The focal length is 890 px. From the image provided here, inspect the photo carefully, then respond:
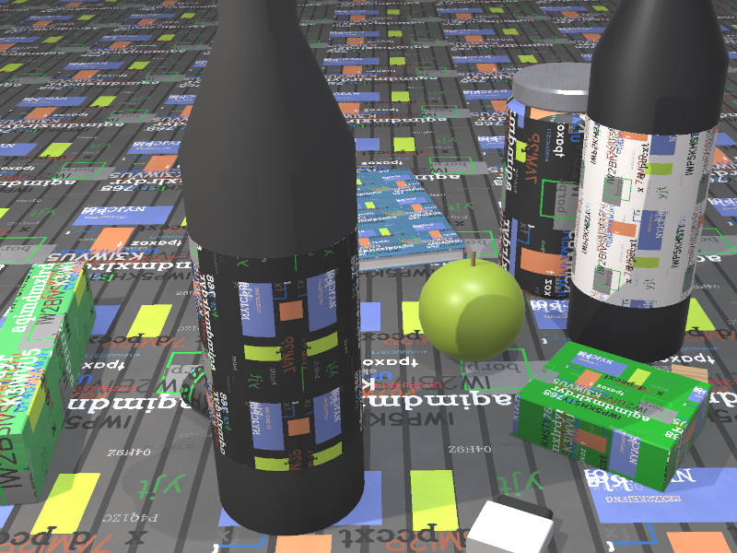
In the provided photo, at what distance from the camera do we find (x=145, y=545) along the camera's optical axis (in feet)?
1.414

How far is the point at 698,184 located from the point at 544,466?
0.617 ft

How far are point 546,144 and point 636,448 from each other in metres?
0.221

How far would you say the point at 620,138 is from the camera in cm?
50.9

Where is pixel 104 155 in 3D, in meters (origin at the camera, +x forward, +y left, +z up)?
(0.947, 0.280, 0.128)

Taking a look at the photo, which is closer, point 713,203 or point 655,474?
point 655,474

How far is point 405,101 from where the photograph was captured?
3.629ft

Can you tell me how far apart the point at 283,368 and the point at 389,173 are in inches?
18.87

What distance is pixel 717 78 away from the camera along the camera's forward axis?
0.493m

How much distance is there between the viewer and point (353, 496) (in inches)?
17.60

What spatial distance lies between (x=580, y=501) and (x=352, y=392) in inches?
5.25

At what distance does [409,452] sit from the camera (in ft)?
1.611

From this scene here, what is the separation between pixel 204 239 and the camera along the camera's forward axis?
1.228 ft

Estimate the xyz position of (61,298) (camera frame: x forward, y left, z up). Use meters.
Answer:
(0.564, 0.194, -0.014)

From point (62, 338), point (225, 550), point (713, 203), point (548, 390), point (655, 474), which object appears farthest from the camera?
point (713, 203)

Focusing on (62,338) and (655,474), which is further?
(62,338)

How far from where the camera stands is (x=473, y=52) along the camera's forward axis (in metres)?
1.337

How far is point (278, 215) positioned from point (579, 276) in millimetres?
271

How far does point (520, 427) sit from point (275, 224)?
8.26 inches

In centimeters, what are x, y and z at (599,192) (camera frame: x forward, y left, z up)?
(53.2, -13.8, 5.0)

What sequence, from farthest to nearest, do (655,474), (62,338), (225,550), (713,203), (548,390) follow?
(713,203) > (62,338) > (548,390) > (655,474) > (225,550)

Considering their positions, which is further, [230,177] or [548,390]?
[548,390]

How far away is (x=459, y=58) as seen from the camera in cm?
130.3
